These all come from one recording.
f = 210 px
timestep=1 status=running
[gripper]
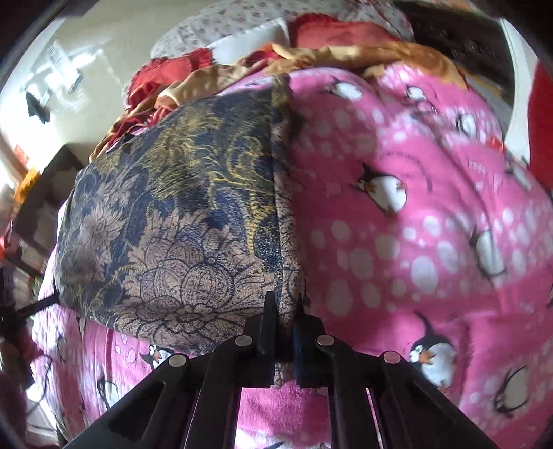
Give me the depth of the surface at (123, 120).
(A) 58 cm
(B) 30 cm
(B) 30 cm
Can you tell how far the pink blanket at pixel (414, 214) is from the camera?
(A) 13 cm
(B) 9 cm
(A) 13 cm
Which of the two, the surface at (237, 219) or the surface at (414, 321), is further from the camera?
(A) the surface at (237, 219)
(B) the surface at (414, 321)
(A) the surface at (237, 219)
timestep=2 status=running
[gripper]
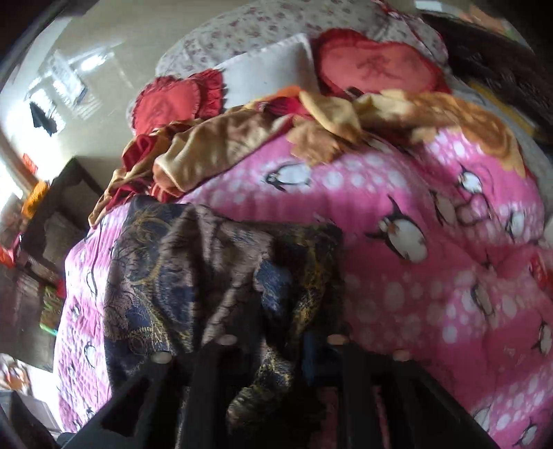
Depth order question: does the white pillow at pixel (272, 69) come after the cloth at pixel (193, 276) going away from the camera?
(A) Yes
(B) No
(A) Yes
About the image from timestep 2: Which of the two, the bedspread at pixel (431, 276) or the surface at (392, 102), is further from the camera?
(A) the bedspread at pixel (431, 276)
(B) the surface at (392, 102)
(B) the surface at (392, 102)
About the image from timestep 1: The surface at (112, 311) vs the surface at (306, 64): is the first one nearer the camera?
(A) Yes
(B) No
(A) Yes
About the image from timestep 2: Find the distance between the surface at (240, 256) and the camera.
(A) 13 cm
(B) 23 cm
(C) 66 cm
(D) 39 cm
(A) 13 cm
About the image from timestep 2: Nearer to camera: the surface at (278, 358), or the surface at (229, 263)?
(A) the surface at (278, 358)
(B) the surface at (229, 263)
(A) the surface at (278, 358)
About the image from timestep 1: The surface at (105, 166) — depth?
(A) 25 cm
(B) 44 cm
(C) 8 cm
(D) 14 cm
(A) 25 cm
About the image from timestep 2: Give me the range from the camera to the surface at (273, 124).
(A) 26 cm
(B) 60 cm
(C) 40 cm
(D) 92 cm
(A) 26 cm
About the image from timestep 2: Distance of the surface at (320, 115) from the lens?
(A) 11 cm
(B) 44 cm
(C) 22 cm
(C) 22 cm
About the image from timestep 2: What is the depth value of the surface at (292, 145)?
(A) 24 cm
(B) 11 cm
(A) 24 cm
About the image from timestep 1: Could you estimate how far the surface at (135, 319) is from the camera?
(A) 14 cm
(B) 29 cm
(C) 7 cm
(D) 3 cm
(A) 14 cm
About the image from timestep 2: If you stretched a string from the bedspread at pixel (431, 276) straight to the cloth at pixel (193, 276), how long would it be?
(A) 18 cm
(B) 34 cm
(A) 18 cm
